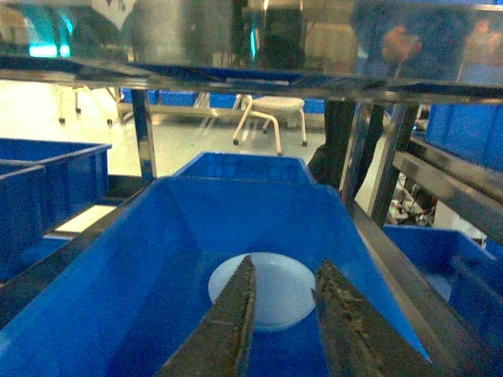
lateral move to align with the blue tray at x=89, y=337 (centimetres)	left by 19.0
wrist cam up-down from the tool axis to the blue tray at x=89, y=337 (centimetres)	down by 23.4
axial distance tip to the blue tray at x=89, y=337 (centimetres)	13.9
